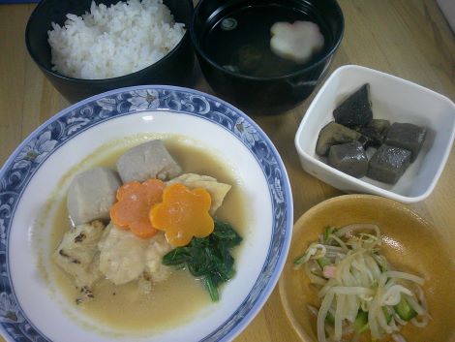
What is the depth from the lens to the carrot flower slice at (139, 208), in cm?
26.1
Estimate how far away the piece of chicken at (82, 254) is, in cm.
25.4
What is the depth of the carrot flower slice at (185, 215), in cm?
25.2
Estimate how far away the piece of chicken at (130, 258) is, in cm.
25.1
